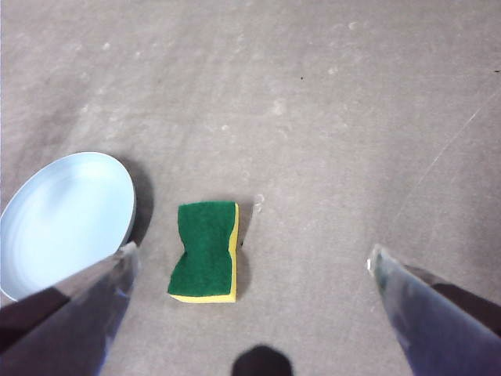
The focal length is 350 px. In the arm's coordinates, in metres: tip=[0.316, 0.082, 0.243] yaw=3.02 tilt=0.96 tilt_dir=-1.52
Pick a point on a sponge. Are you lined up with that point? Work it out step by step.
Sponge: pixel (204, 274)
Where the gripper would land if lowered straight down: (312, 348)
Error right in the image: about -0.097 m
Error up in the image: about 0.064 m
Image right, in the arm's axes = (cos(yaw), sin(yaw)) = (cos(3.02), sin(3.02)) = (-0.993, 0.121)
Image up, in the arm's axes = (-sin(yaw), cos(yaw)) = (-0.121, -0.993)
Move = error right * image right + error up * image up = -0.097 * (-0.993, 0.121) + 0.064 * (-0.121, -0.993) = (0.089, -0.075) m
New position = tip + move = (0.316, 0.082) + (0.089, -0.075) = (0.405, 0.007) m
Distance to move = sqrt(0.089^2 + (-0.075)^2) = 0.116 m
Lined up (within 0.02 m)? 0.116 >= 0.02, so no
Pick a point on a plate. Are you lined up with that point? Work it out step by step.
Plate: pixel (68, 218)
Where the gripper would land if lowered straight down: (312, 348)
Error right in the image: about -0.303 m
Error up in the image: about 0.159 m
Image right, in the arm's axes = (cos(yaw), sin(yaw)) = (cos(3.02), sin(3.02)) = (-0.993, 0.121)
Image up, in the arm's axes = (-sin(yaw), cos(yaw)) = (-0.121, -0.993)
Move = error right * image right + error up * image up = -0.303 * (-0.993, 0.121) + 0.159 * (-0.121, -0.993) = (0.282, -0.195) m
New position = tip + move = (0.316, 0.082) + (0.282, -0.195) = (0.598, -0.113) m
Distance to move = sqrt(0.282^2 + (-0.195)^2) = 0.343 m
Lined up (within 0.02 m)? 0.343 >= 0.02, so no
